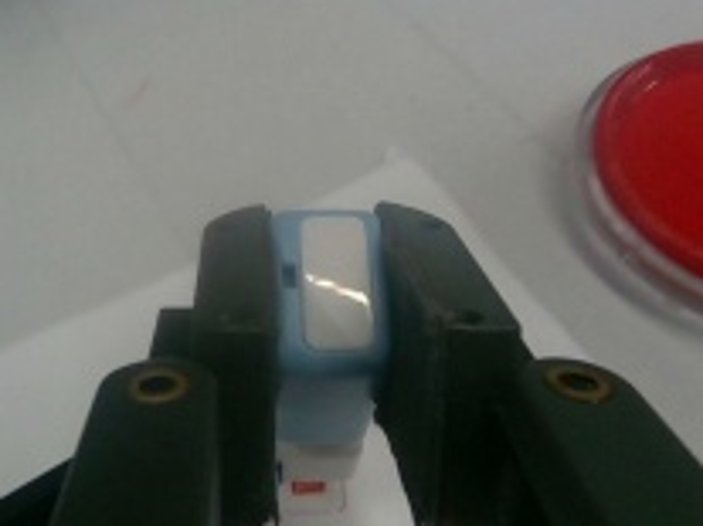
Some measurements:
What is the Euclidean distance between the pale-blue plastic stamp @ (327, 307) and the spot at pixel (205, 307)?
0.017 meters.

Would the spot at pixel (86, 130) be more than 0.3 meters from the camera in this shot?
No.

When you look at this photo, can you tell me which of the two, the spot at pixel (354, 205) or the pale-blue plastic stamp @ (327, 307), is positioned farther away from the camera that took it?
The spot at pixel (354, 205).

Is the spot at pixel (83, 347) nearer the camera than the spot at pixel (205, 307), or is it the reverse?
The spot at pixel (205, 307).

